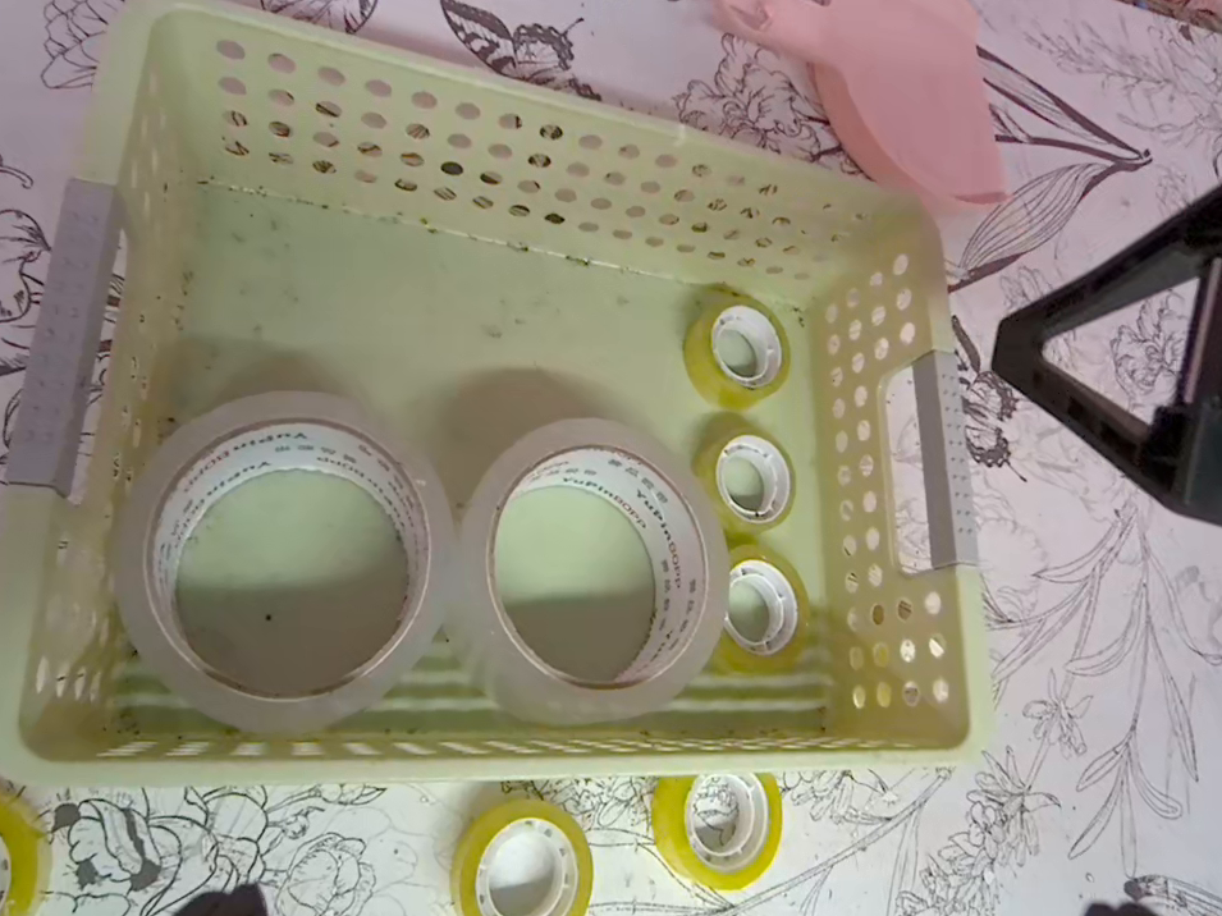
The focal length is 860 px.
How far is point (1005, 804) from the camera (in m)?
0.395
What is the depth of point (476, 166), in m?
0.324
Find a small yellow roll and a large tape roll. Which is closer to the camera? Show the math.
Small yellow roll: pixel (719, 853), depth ≈ 32.9 cm
Large tape roll: pixel (275, 433), depth ≈ 27.7 cm
Comparison: 27.7 < 32.9
Closer to the camera: large tape roll
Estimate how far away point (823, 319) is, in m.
0.406
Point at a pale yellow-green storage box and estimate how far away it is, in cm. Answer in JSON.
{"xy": [438, 241], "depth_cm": 35.7}
